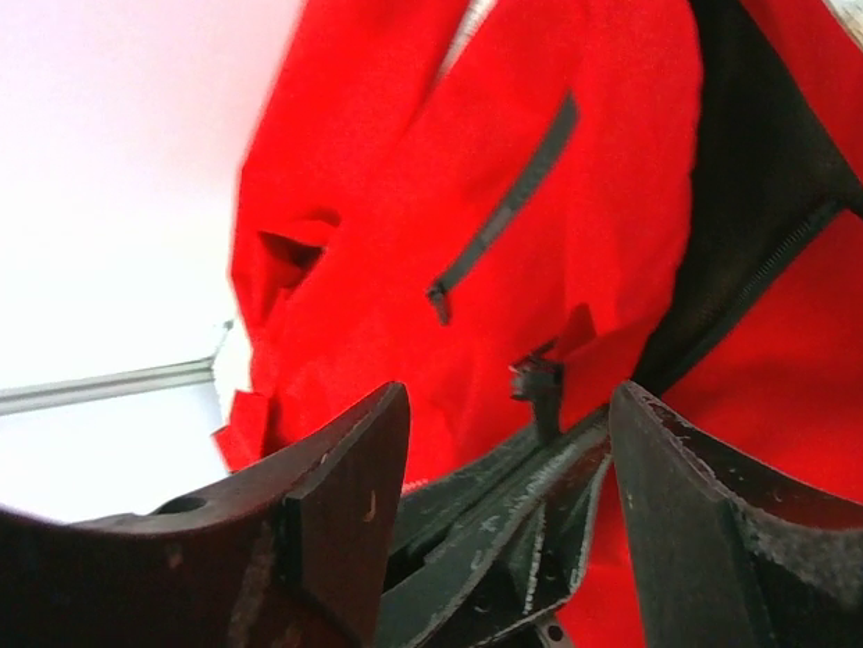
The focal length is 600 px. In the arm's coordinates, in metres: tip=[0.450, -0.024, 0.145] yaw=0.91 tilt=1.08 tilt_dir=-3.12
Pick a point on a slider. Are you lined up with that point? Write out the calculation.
Slider: pixel (538, 380)
Where the gripper would land, going straight down: (566, 382)
Offset right in the image ≈ 0.001 m
Offset up in the image ≈ 0.002 m
Image right, in the arm's axes = (cos(yaw), sin(yaw)) = (cos(0.91), sin(0.91)) = (0.614, 0.790)
Image up, in the arm's axes = (-sin(yaw), cos(yaw)) = (-0.790, 0.614)
Move = offset right * image right + offset up * image up = 0.001 * (0.614, 0.790) + 0.002 * (-0.790, 0.614) = (-0.001, 0.002) m
Goal = tip + move = (0.450, -0.024) + (-0.001, 0.002) = (0.449, -0.022) m
Length of the move = sqrt((-0.001)^2 + 0.002^2) = 0.002 m
Lined up (within 0.02 m)? 0.002 < 0.02, so yes
